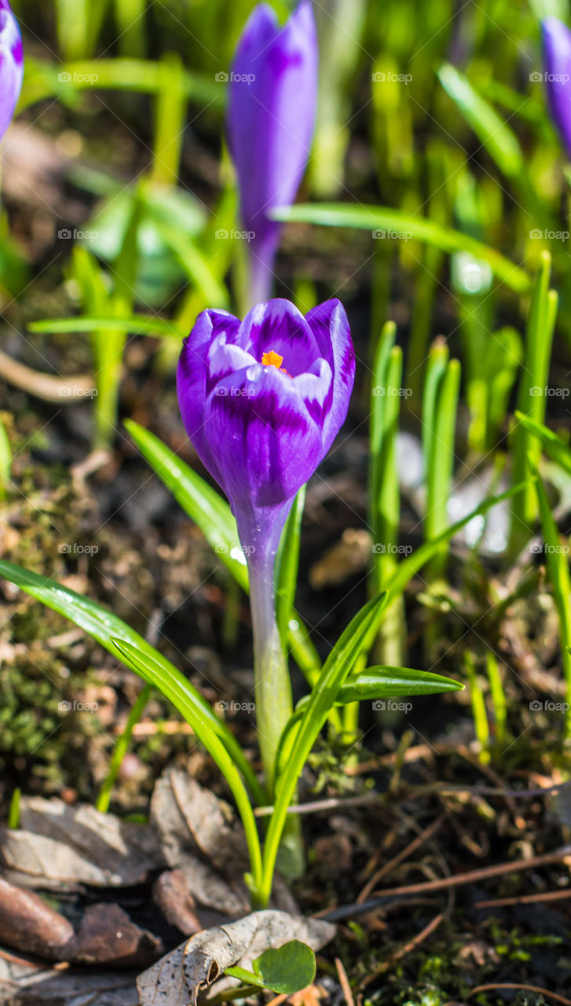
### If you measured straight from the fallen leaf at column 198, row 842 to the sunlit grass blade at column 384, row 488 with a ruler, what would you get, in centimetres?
About 8.7 cm.

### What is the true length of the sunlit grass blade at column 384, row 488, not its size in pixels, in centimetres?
About 7.6 cm.

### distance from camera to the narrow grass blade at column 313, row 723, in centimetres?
About 24.8 cm.

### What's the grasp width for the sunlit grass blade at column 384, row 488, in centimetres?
About 0.6 cm.

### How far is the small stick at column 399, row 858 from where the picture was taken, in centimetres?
About 29.0 cm.

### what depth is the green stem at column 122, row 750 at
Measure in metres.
About 0.276 m.

